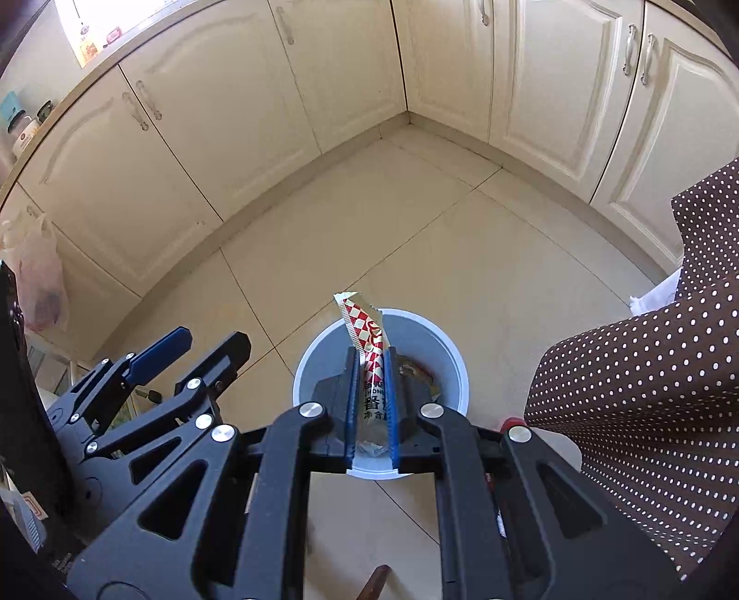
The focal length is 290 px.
How much more depth does the point at (246, 157) have than the point at (615, 297)? In cm, please. Return JSON. Answer: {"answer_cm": 18.6}
depth of the point at (471, 356)
In cm, please. Return JSON. Answer: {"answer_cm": 61.3}
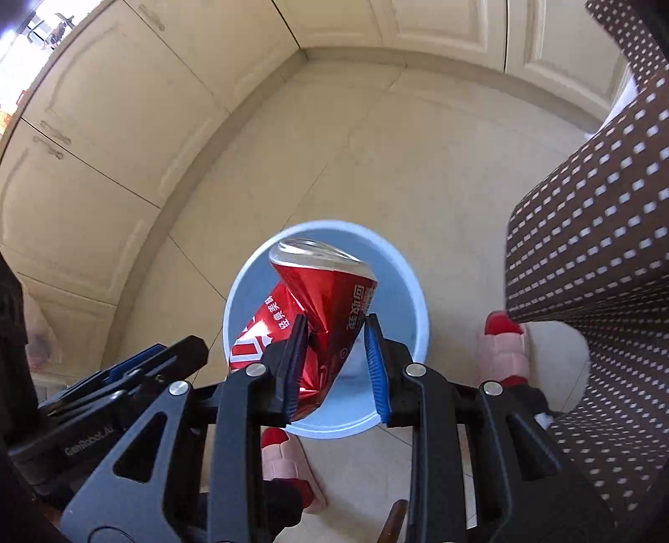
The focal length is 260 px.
How much more depth does the point at (173, 181) have than the point at (435, 70)? In cm, please. Return JSON. Answer: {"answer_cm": 9.8}
depth of the point at (529, 134)
In cm, please. Return JSON. Answer: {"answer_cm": 49.2}
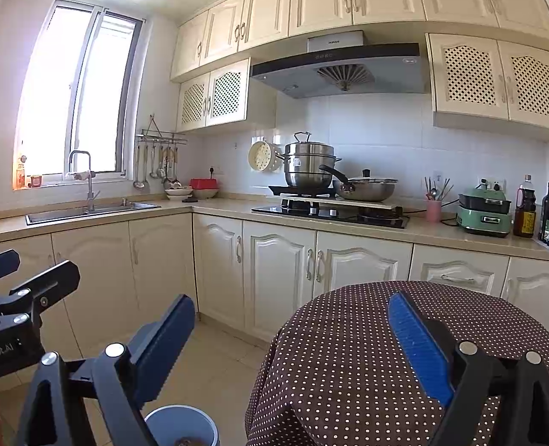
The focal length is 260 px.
depth of the point at (109, 328)
In cm, please. Return JSON. Answer: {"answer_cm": 110.7}
